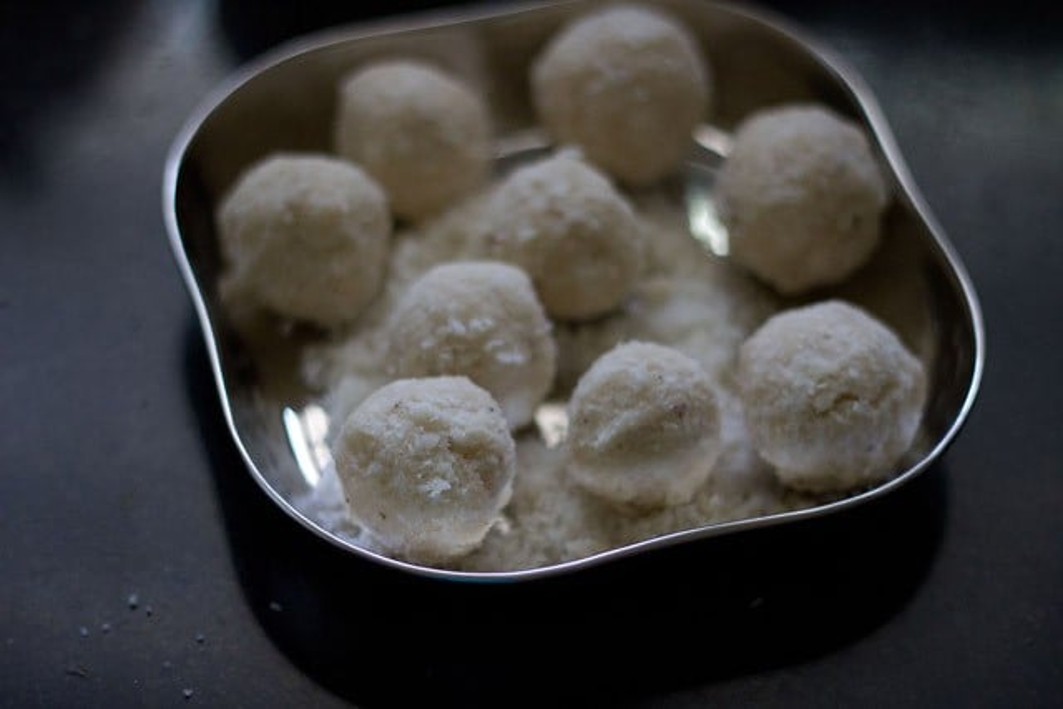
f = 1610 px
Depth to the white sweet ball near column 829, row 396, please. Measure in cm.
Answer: 30.2 centimetres
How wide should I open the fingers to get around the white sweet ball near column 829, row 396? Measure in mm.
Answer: 37 millimetres
